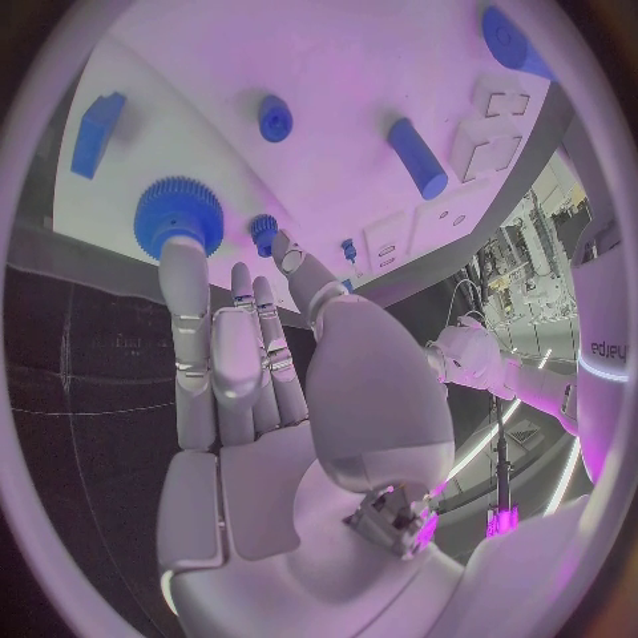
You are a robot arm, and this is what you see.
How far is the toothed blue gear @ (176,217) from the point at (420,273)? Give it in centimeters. 48.1 cm
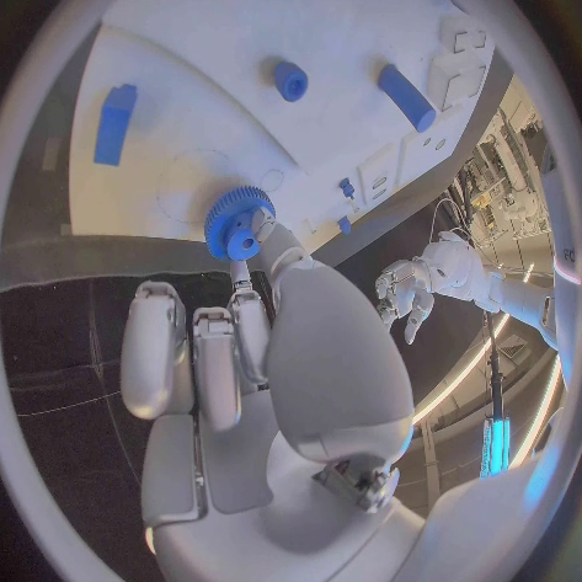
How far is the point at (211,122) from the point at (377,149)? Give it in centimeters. 17.0 cm
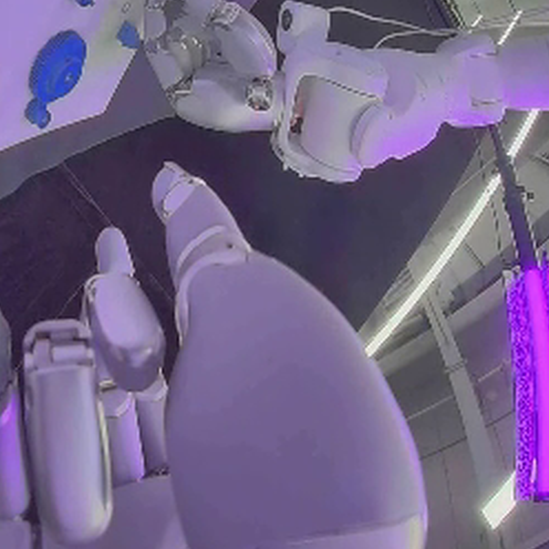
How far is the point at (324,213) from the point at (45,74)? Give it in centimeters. 104.3 cm
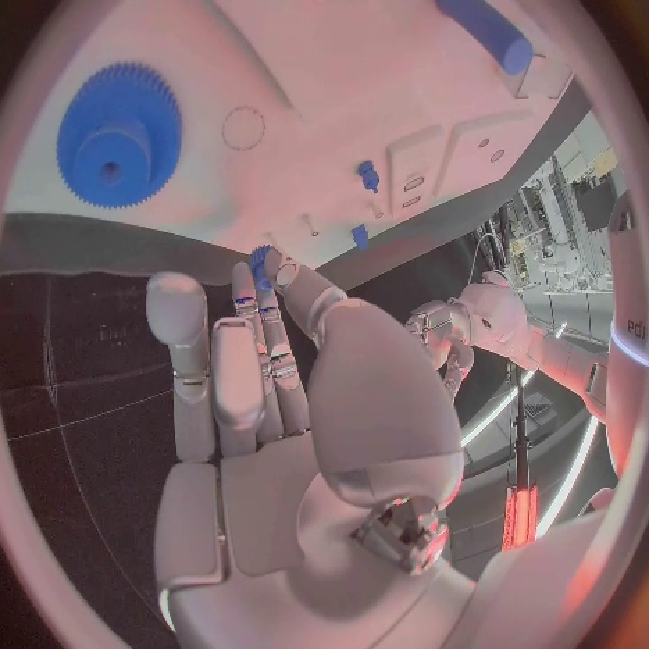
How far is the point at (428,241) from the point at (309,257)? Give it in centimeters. 36.8 cm
